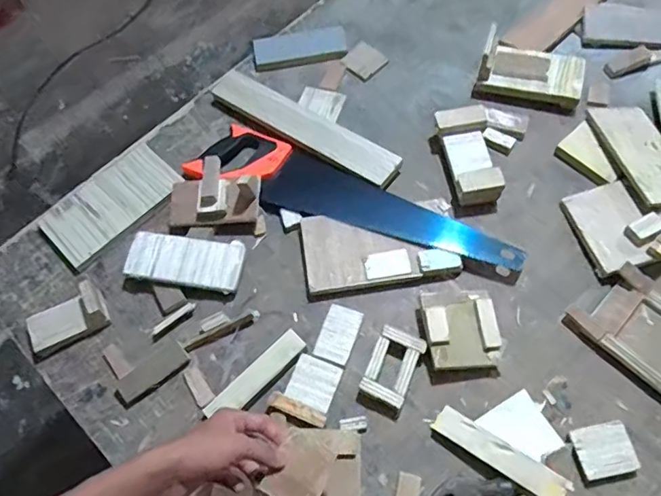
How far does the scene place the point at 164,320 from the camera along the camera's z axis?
73.1 cm

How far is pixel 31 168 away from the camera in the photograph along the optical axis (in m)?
2.069

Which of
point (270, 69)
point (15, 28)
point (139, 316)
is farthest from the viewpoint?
point (15, 28)

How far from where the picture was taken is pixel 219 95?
0.891 meters

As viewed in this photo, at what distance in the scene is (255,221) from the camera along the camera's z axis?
78.4 centimetres

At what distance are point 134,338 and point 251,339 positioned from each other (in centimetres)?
16.7

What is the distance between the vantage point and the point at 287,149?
0.823 m

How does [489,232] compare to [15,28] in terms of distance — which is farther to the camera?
[15,28]

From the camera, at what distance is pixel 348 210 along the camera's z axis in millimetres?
789

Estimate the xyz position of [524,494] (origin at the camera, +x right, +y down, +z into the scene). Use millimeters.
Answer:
(224, 286, 595)

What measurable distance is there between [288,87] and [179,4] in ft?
5.928

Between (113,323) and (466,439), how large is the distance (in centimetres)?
50.8

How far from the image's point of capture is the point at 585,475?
60.2 cm

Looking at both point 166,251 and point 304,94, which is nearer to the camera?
point 166,251

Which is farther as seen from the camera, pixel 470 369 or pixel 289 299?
pixel 289 299

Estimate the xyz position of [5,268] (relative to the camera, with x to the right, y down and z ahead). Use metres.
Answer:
(-0.510, 0.031, 0.805)

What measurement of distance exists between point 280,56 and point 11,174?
1607mm

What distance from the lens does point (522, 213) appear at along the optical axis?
0.773 metres

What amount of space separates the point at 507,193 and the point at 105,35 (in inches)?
86.17

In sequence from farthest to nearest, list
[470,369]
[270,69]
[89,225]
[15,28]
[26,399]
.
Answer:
[15,28], [26,399], [270,69], [89,225], [470,369]

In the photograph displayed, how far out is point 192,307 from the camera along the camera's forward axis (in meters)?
0.739

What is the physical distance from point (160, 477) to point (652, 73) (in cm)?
95.3

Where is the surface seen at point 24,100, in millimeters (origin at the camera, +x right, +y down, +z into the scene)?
(-1312, -631, 2203)
